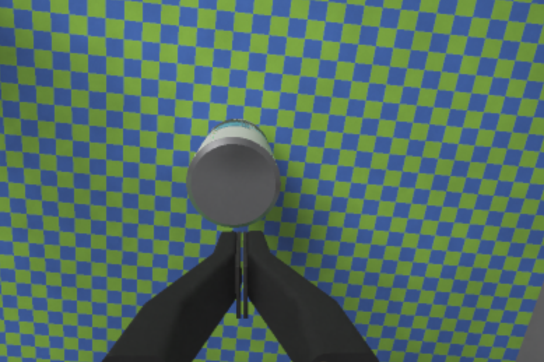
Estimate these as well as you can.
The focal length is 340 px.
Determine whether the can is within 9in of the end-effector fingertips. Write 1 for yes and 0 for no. 1
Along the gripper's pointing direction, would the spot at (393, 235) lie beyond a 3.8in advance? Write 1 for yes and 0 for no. 1
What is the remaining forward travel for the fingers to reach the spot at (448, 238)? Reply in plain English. 8.4in ahead.
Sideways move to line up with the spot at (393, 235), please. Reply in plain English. Something like 6.5in to the right.
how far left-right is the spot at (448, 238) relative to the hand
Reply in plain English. It comes to 8.9in to the right.
